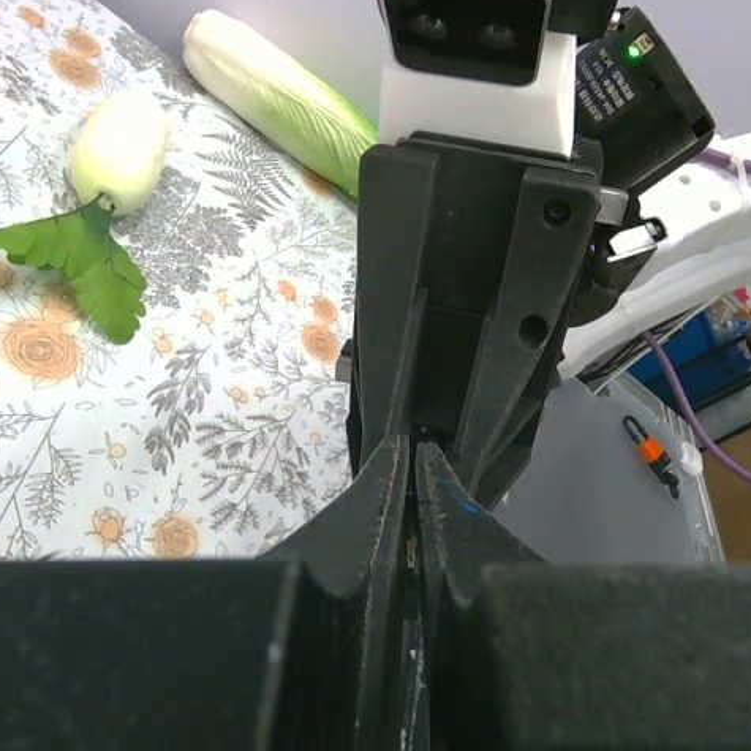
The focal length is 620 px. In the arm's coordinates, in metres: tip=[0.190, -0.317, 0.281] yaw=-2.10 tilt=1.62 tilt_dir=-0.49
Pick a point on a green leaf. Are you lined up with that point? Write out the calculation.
Green leaf: pixel (73, 244)
Going straight down, the gripper lands at: (74, 700)
Offset right in the image ≈ -0.103 m
Offset up in the image ≈ 0.242 m
Image right, in the arm's axes = (cos(yaw), sin(yaw)) = (cos(-2.10), sin(-2.10)) = (-0.505, -0.863)
Image up, in the arm's axes = (-sin(yaw), cos(yaw)) = (0.863, -0.505)
Move = offset right · image right + offset up · image up = -0.103 · (-0.505, -0.863) + 0.242 · (0.863, -0.505) = (0.261, -0.033) m
Goal = tip + move = (0.190, -0.317) + (0.261, -0.033) = (0.451, -0.350) m
Distance to move = √(0.261² + (-0.033)²) = 0.263 m
Lined up (within 0.02 m)? 0.263 ≥ 0.02, so no
